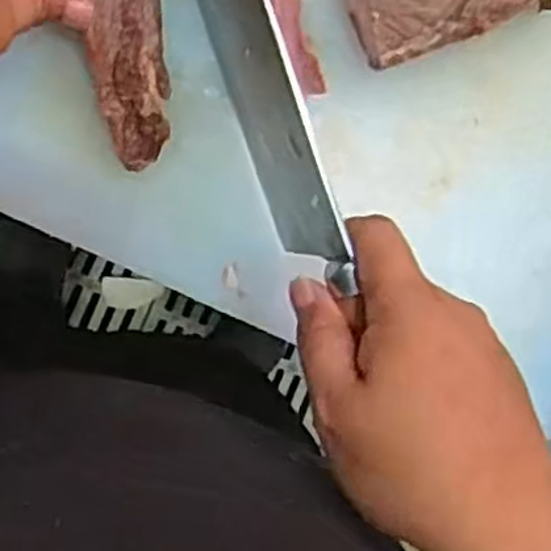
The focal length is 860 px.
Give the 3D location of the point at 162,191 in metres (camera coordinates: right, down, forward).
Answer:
(-0.058, -0.044, 0.441)

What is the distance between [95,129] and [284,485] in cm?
20.4

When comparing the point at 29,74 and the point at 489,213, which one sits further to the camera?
the point at 489,213

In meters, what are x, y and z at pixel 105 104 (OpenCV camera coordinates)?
(-0.083, -0.084, 0.413)

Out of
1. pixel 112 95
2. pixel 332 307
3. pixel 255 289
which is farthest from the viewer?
pixel 255 289

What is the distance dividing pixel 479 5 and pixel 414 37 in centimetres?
3.4

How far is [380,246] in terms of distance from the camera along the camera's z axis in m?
0.358

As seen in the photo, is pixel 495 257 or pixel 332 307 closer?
pixel 332 307

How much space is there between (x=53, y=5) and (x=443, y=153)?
220 millimetres

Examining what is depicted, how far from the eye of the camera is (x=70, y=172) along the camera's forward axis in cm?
43.1

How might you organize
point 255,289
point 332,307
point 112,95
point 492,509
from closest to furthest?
point 492,509 < point 332,307 < point 112,95 < point 255,289

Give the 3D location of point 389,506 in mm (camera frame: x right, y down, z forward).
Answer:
(42, 85, 330)

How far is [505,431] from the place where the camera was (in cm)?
32.7

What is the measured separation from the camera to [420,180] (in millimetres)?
470

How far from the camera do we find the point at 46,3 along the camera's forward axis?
36.7 cm

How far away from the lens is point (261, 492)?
31.7 centimetres

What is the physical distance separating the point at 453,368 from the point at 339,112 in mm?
176

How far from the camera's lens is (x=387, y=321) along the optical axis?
338mm

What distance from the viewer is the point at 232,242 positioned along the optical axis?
1.480 feet

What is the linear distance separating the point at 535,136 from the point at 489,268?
0.076m

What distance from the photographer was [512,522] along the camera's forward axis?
0.318 metres

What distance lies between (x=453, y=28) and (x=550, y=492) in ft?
0.734

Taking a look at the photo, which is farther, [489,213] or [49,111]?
[489,213]
